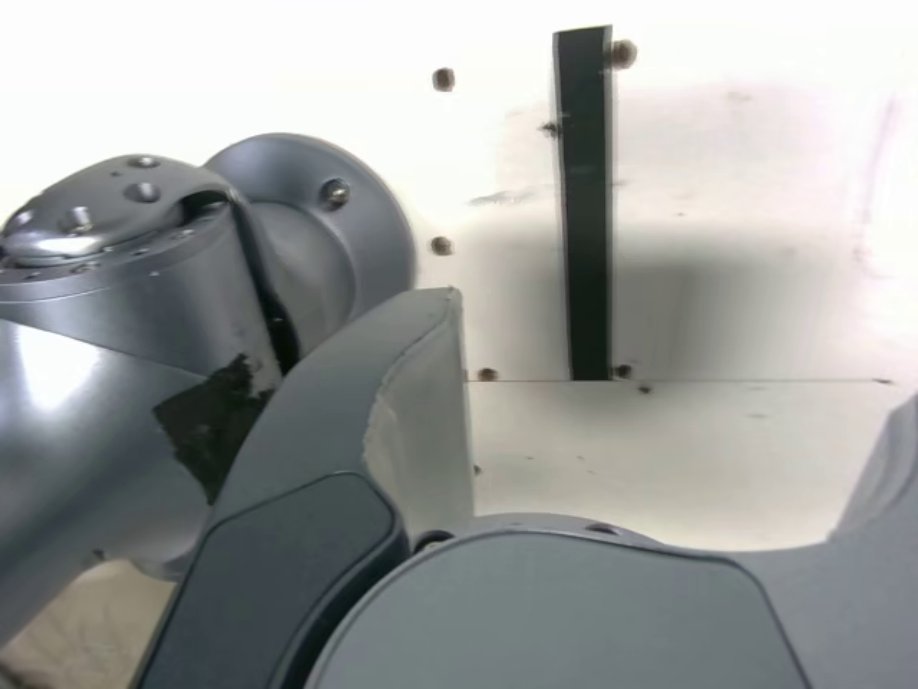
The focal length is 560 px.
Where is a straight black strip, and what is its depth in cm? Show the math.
Position in the image: (584, 201)
Edges: (583, 29), (583, 379)
Size in pixels = 379 − 29 = 350 px
Physical size ≈ 14.8 cm
Distance = focal length × physical size / size in pixels = 560 × 14.8 / 350 = 23.7 cm
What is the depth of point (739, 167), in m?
0.21
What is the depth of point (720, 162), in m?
0.21
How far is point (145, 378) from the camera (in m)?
0.14
